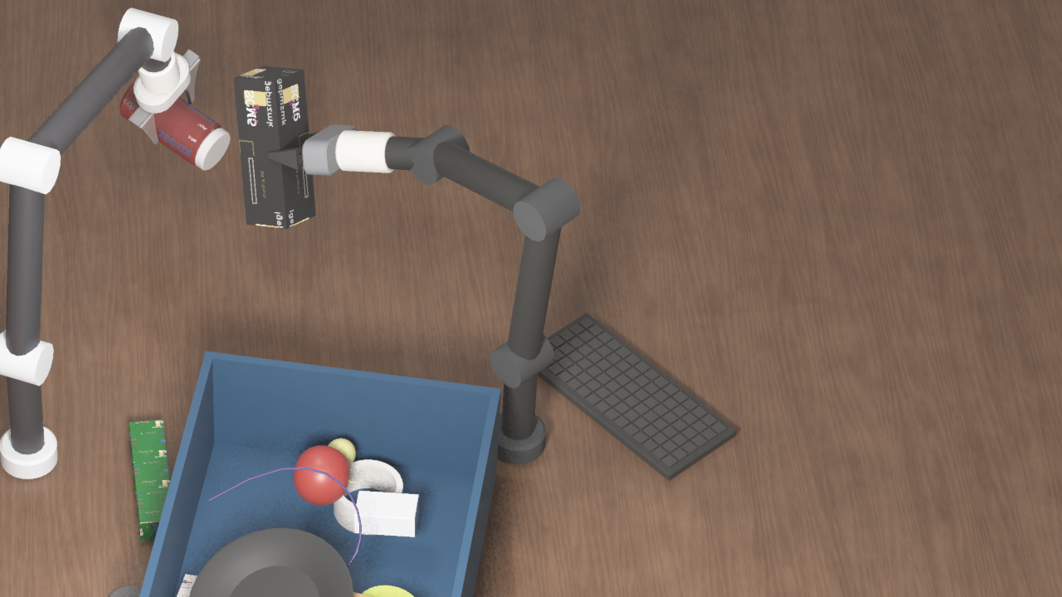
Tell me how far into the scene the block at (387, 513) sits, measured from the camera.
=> around 5.19 meters
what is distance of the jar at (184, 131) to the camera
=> around 5.52 meters
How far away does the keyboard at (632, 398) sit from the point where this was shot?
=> around 5.45 meters
